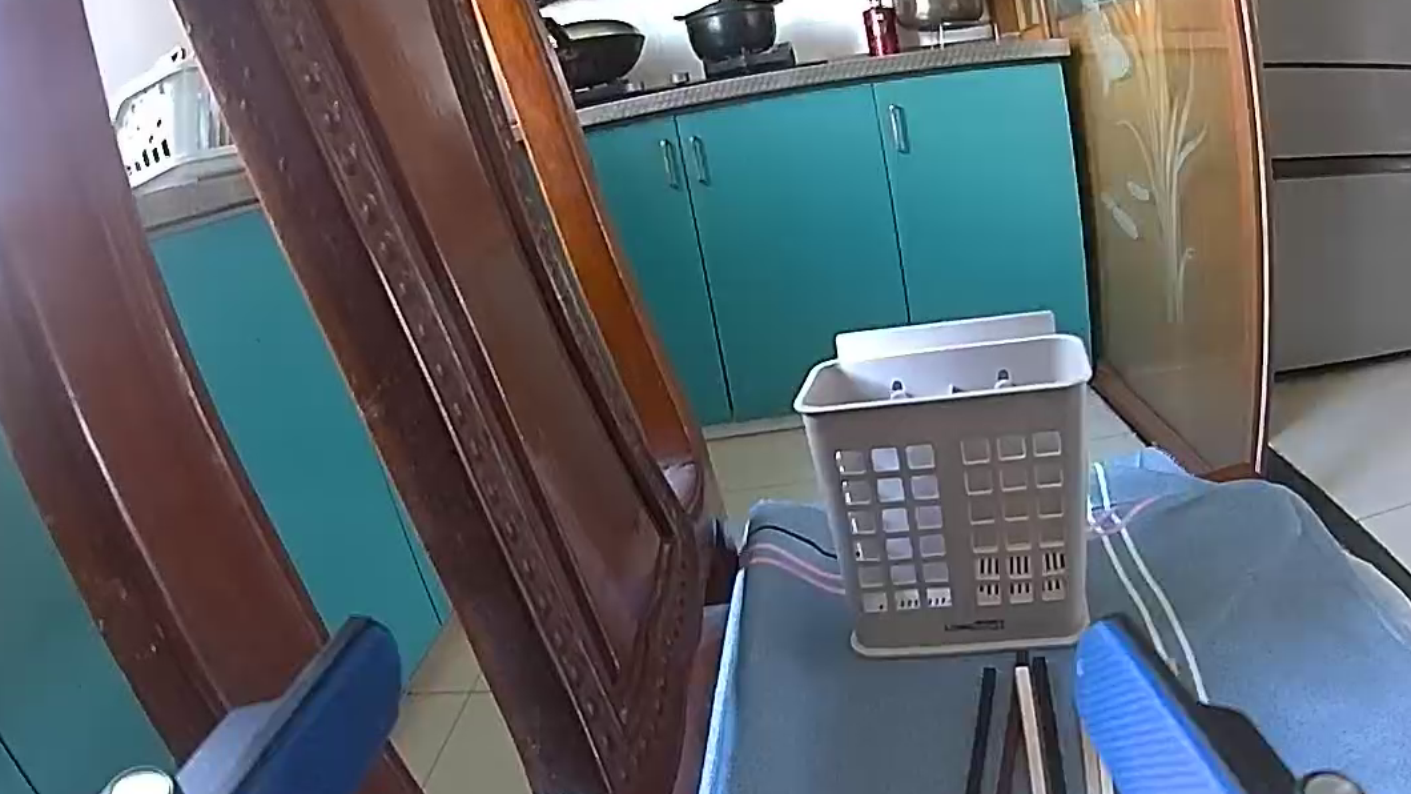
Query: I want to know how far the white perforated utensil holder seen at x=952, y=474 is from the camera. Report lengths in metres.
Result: 0.391 metres
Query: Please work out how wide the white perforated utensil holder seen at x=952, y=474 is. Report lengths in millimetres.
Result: 132 millimetres
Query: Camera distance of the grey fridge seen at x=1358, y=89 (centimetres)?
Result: 133.5 centimetres
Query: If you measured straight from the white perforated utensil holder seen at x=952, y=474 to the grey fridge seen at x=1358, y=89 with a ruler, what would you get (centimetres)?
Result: 174.6 centimetres
